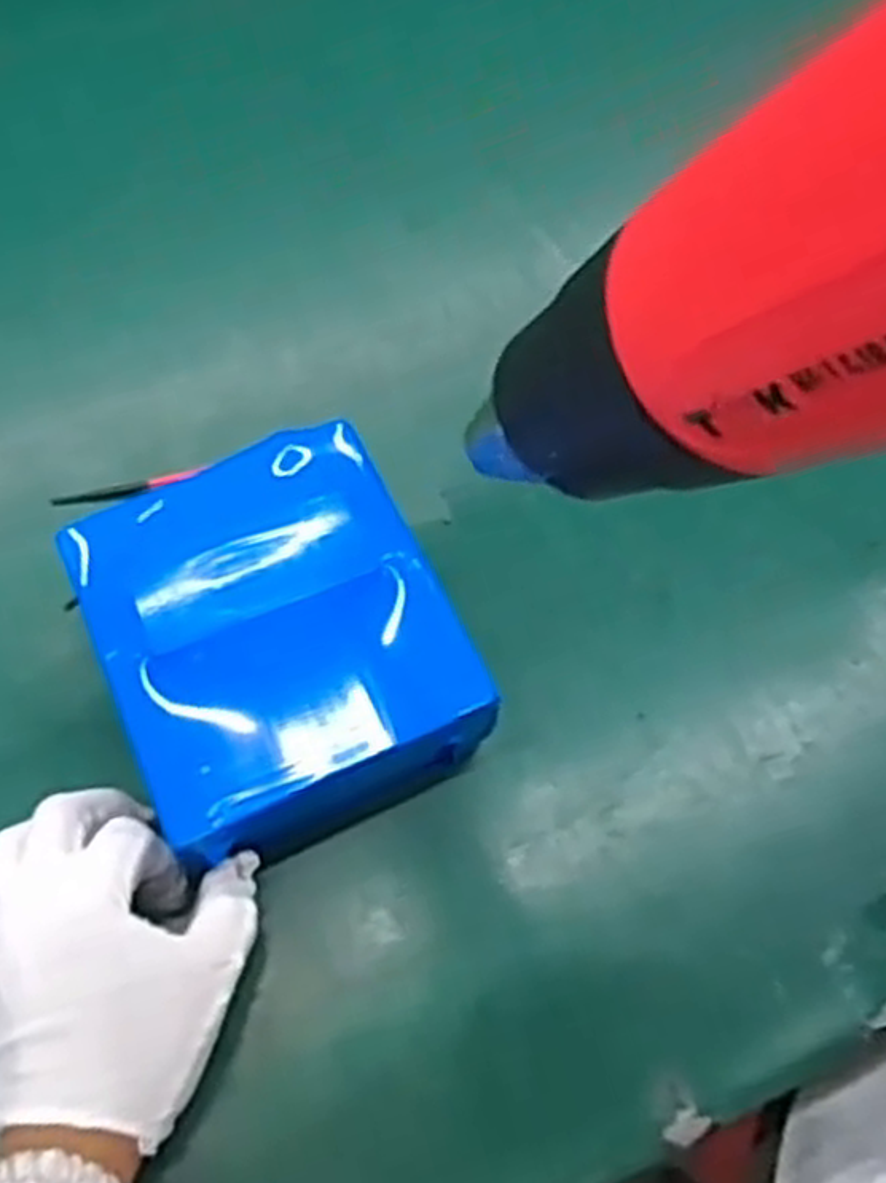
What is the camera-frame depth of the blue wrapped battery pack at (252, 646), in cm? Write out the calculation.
Edge pixels: (215, 464), (354, 823)
Real span across the view ≈ 16.2 cm
Apparent span = √((354 - 215)² + (823 - 464)²) = 385 px
Focal length ≈ 1150 px
Distance from the camera = focal length × real span / apparent span = 1150 × 16.2 / 385 = 48.4 cm
